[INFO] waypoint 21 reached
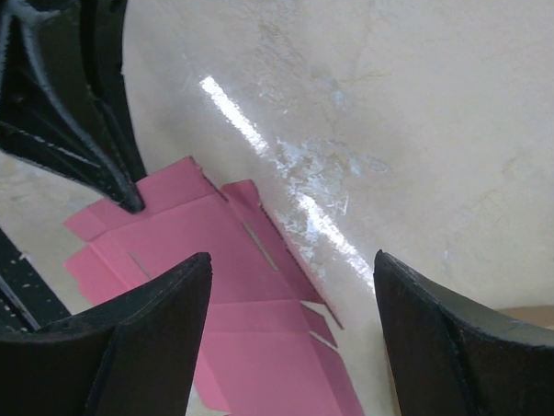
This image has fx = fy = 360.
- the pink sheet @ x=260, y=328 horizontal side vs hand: left
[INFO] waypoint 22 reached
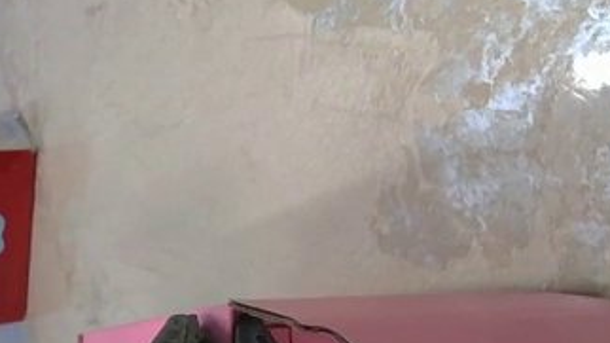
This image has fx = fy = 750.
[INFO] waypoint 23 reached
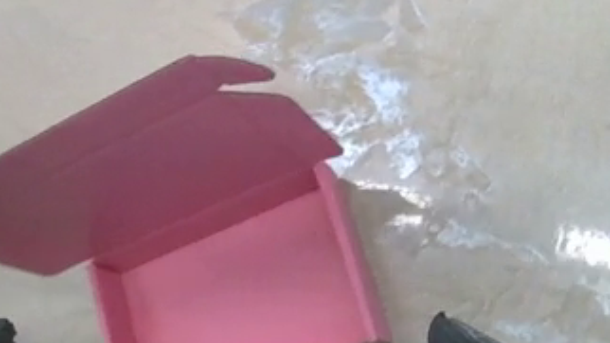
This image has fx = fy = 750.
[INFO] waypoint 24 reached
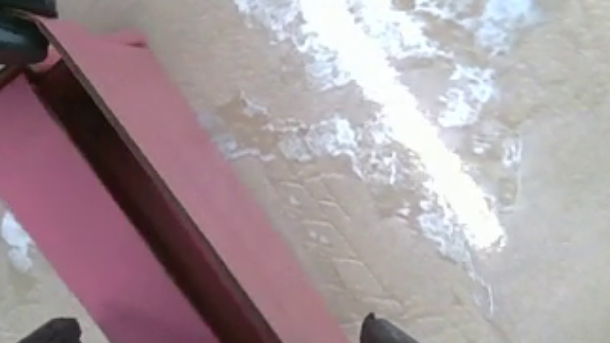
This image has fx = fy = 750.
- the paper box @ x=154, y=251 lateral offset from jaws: 1.3 centimeters to the left
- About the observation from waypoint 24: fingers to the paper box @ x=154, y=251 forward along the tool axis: 1.3 centimeters
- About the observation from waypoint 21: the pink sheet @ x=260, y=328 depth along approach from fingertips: 0.7 centimeters
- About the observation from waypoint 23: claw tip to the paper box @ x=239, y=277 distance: 20.5 centimeters
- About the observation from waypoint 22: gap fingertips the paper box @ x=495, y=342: 5.2 centimeters
